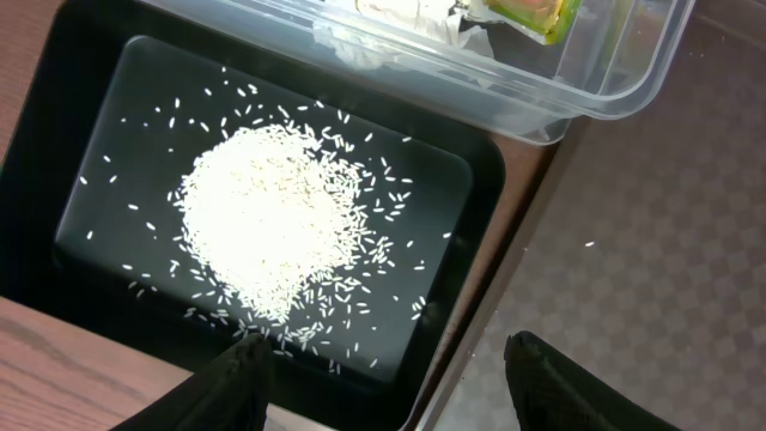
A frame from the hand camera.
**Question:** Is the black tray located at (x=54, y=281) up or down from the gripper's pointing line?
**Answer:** down

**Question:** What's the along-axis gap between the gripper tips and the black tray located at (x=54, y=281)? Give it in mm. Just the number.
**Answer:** 141

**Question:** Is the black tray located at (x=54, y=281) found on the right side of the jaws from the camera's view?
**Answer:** No

